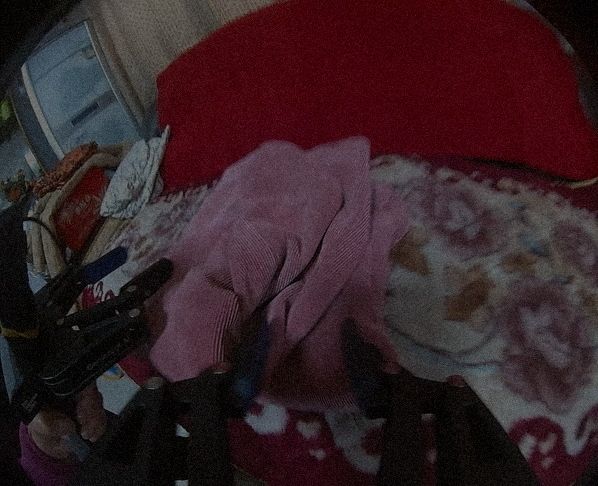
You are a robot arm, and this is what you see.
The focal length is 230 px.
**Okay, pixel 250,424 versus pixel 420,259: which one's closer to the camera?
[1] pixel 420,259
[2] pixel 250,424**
2

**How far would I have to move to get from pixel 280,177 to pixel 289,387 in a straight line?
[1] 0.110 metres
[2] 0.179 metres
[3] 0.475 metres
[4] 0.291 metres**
2

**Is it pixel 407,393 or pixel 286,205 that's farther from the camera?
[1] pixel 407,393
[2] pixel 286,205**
2

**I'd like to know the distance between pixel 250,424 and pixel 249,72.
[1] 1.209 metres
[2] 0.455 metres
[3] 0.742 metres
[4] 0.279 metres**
3

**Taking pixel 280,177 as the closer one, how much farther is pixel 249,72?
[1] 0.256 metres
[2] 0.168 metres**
1

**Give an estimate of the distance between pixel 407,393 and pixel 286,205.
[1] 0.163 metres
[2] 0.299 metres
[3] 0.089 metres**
1

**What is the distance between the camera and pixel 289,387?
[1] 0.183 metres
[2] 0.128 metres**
2

